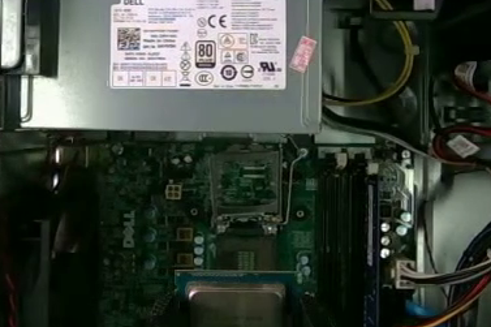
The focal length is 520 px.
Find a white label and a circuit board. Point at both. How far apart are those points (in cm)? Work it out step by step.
White label: at (175, 41), depth ≈ 22.8 cm
Circuit board: at (203, 205), depth ≈ 36.7 cm
Offset in the image plane ≈ 9.8 cm
Depth offset = 36.7 - 22.8 = 13.9 cm
Straight-line distance = sqrt(offset in the image plane^2 + depth offset^2) = sqrt(9.8^2 + 13.9^2) = 17.0 cm
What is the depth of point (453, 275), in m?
0.31
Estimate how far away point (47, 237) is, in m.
0.23
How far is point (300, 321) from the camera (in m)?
0.14
